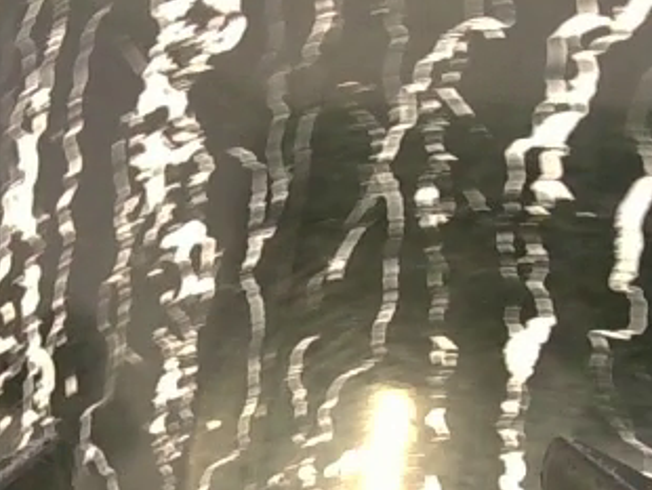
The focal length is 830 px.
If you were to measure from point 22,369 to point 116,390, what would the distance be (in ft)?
0.248

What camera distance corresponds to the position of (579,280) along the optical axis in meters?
0.356

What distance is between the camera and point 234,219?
439 mm

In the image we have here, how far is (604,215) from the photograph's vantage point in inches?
14.00

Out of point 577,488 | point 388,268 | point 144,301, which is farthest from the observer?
point 144,301

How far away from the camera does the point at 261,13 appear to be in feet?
1.468

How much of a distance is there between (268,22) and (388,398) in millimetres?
206

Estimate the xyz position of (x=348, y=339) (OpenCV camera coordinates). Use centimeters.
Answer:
(1.1, 4.7, 40.0)

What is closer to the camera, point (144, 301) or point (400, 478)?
point (400, 478)

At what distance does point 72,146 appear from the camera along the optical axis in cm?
49.7

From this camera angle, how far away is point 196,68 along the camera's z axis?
46.3 cm

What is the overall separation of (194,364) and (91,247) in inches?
3.95

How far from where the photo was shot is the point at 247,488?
41.4 centimetres

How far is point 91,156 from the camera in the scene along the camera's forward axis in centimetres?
48.9

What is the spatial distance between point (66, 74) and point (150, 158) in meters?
0.086

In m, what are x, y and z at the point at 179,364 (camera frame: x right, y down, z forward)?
(-0.080, 0.066, 0.443)

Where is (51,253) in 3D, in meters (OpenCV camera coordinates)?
(-0.165, 0.006, 0.494)

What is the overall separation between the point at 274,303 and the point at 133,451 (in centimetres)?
12.0

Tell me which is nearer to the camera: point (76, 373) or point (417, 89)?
point (417, 89)

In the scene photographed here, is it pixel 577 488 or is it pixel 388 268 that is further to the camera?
pixel 388 268

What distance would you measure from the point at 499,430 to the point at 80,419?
0.246 m

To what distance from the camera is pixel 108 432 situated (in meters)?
0.459

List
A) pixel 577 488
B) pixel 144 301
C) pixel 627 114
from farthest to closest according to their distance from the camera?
pixel 144 301 → pixel 627 114 → pixel 577 488
